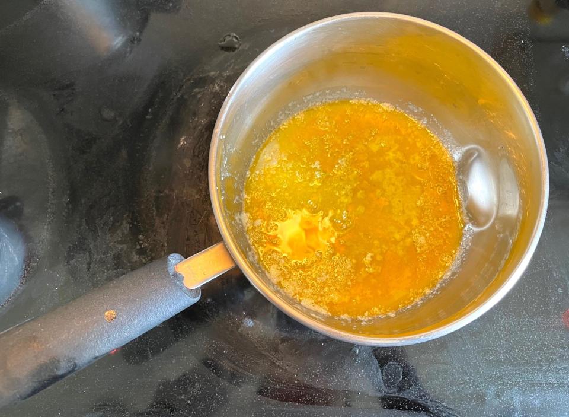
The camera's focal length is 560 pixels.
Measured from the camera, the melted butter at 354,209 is 12.8 inches away.
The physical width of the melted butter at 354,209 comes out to 5.1 inches.
